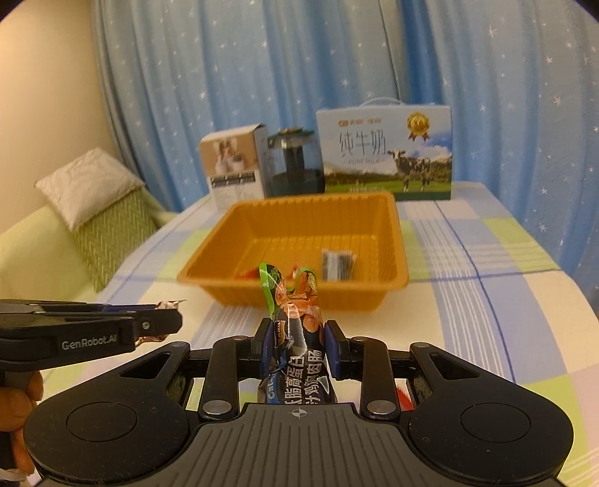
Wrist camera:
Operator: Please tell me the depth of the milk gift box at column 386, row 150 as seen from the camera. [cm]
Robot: It's about 51.4 centimetres away.
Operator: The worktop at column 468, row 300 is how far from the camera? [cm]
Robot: The depth is 30.0 centimetres.
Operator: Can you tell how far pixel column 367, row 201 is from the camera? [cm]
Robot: 42.2 centimetres or so.
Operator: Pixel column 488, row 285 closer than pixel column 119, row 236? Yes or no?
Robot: Yes
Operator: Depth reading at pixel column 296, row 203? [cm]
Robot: 45.3 centimetres, roughly.
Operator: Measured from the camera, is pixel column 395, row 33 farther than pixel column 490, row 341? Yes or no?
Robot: Yes
